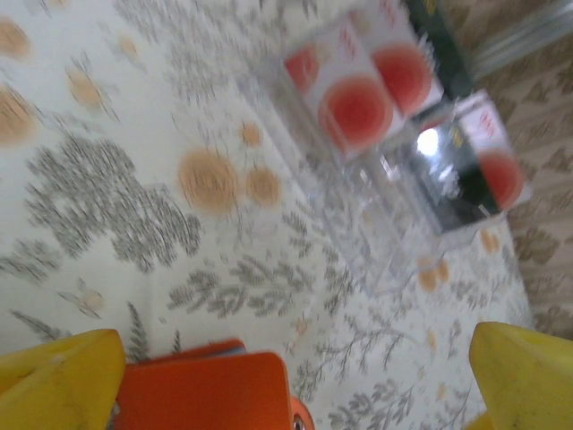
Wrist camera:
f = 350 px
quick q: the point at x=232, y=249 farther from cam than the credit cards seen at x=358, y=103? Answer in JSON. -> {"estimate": false}
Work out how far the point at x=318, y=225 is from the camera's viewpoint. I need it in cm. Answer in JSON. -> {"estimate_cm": 27.1}
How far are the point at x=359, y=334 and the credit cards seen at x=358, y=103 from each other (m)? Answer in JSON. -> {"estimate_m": 0.175}
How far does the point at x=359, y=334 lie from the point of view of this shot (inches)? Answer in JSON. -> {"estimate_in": 10.6}
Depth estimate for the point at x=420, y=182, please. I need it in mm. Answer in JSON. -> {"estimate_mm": 287}
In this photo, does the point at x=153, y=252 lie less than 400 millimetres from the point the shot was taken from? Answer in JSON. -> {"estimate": true}
